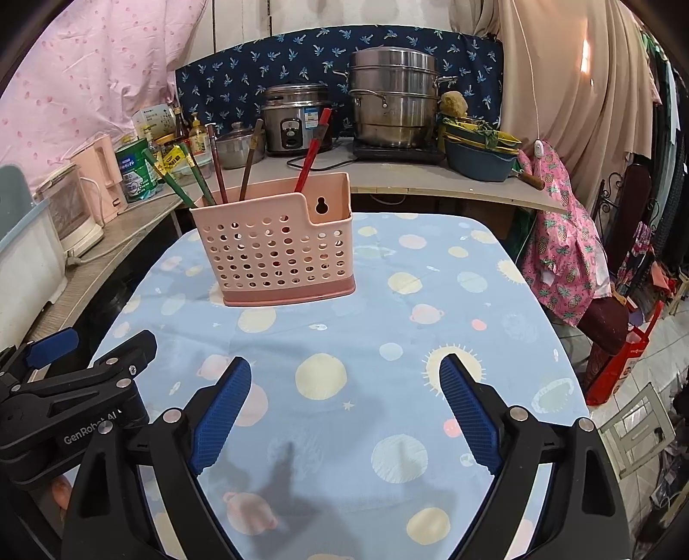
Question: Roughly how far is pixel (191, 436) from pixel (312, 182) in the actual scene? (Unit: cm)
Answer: 30.3 cm

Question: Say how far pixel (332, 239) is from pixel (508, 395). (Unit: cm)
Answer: 26.0 cm

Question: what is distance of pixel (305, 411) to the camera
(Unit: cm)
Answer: 23.4 cm

